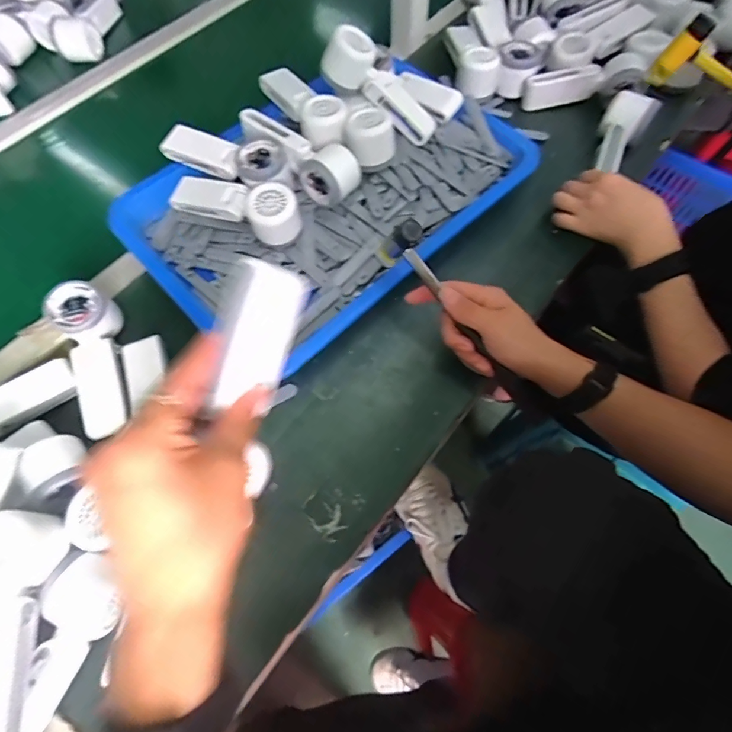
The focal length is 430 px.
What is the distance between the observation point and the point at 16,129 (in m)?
0.688

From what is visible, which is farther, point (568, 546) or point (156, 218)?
point (156, 218)

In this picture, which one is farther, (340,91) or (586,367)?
(340,91)

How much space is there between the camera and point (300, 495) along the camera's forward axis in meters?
0.420

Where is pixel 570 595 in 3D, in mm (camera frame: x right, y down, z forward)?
(183, 205, 383)

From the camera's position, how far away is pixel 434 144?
583 millimetres

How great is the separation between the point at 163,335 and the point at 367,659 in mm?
914

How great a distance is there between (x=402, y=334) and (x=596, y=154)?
0.381 meters

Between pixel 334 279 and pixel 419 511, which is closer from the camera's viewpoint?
pixel 334 279

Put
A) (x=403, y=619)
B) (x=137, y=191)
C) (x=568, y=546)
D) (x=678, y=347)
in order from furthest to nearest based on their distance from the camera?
(x=403, y=619) → (x=137, y=191) → (x=678, y=347) → (x=568, y=546)

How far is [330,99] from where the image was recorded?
1.693ft

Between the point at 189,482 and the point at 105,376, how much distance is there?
0.308 m

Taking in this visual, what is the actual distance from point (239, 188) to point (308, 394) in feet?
0.852

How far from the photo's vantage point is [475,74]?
616mm

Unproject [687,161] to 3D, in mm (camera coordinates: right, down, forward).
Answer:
(785, -499, 1049)

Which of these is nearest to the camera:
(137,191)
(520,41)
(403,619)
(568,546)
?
(568,546)

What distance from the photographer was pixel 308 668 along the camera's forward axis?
95.6cm

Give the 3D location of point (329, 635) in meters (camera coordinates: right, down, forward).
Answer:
(-0.085, 0.629, 1.001)

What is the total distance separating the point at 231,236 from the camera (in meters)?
0.532

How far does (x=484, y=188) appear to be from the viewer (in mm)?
547

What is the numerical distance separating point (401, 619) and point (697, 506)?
34.00 inches

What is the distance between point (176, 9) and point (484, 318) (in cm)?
125.9

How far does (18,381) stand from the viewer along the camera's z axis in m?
0.442
